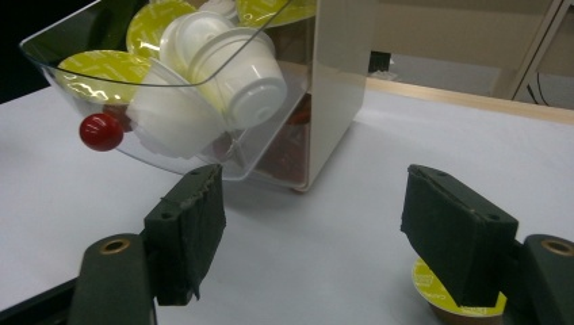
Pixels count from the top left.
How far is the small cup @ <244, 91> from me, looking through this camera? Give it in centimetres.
14.0
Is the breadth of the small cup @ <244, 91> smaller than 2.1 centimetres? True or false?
False.
